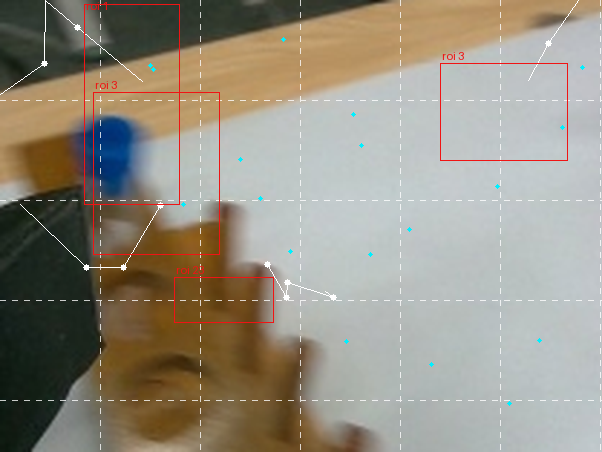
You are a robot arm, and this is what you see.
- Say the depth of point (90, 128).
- About 16.7 centimeters.
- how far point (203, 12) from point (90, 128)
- About 142.6 centimeters.
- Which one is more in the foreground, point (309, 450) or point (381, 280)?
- Point (309, 450).
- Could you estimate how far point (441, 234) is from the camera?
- About 31.3 centimeters.
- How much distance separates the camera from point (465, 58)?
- About 40.9 centimeters.
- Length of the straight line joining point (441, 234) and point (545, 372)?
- About 8.2 centimeters.
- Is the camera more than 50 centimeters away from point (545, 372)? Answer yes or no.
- No.
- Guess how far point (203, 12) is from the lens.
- About 149.5 centimeters.
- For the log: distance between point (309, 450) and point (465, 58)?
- About 28.7 centimeters.
